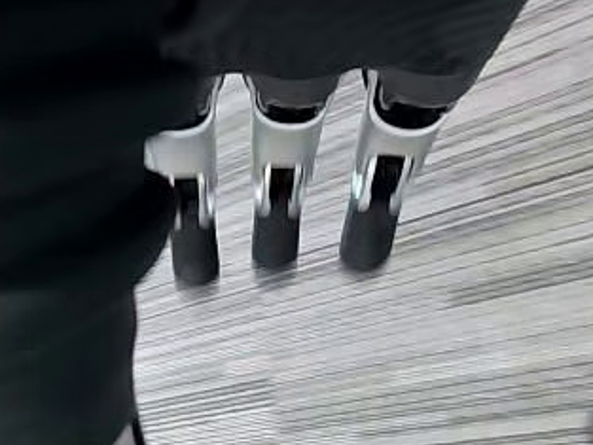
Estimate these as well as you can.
What's the camera depth reading for the point at (298, 408)? Round it. -> 66 cm.
depth of the point at (294, 302) relative to the point at (220, 44), how much more
Round it. -> 62 cm.
I want the one farther from the camera, the point at (118, 260) or the point at (493, 160). -> The point at (493, 160).
From the camera, how far is the point at (419, 25)? Round it. -> 8 cm.
distance from camera to the point at (218, 328)? Round it. -> 73 cm.
Calculate the distance from the point at (298, 408) to the point at (493, 160). Round it. -> 35 cm.
